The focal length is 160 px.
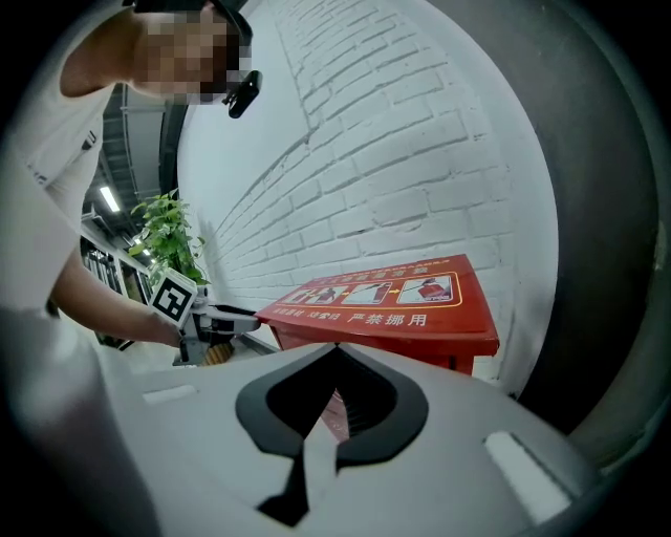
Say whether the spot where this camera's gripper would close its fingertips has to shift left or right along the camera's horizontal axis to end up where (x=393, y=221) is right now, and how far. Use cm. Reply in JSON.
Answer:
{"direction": "right", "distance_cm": 12.9}

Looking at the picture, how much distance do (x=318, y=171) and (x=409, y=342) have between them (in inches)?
17.14

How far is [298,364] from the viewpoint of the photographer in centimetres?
7.7

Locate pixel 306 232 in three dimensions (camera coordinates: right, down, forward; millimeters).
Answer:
(-94, -101, 478)

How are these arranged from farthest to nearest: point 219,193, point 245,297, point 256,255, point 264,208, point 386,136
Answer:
point 245,297, point 219,193, point 256,255, point 264,208, point 386,136

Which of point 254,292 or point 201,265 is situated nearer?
point 254,292

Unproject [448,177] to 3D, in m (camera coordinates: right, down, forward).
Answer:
(0.208, -0.163, 0.239)

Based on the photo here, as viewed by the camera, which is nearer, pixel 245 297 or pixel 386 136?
pixel 386 136

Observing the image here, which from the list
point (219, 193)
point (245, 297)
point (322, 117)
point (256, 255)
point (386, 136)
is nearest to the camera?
point (386, 136)

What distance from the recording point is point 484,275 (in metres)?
0.246

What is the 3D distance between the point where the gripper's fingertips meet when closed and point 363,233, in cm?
30.7

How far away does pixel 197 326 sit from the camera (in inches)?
7.98

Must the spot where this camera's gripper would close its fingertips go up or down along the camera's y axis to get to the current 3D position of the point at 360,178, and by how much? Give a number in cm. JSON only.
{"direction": "up", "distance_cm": 25.2}

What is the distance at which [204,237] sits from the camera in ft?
4.057

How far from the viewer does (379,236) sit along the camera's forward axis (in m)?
0.356

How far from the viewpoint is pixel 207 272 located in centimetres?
151.5

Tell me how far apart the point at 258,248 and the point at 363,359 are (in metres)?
0.713

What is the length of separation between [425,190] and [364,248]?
188 millimetres

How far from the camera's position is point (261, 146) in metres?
0.481

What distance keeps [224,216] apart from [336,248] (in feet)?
2.657

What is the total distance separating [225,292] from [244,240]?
32.05 inches

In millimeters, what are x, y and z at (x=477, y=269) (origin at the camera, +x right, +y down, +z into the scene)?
(277, 8, 253)

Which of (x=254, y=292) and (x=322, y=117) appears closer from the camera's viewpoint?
(x=322, y=117)

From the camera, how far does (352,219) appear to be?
1.248ft

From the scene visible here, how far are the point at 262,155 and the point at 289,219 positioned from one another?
0.284 m

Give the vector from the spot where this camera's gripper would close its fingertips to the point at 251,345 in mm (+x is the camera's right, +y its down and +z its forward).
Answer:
(-726, 634, 1068)

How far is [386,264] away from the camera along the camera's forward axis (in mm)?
366
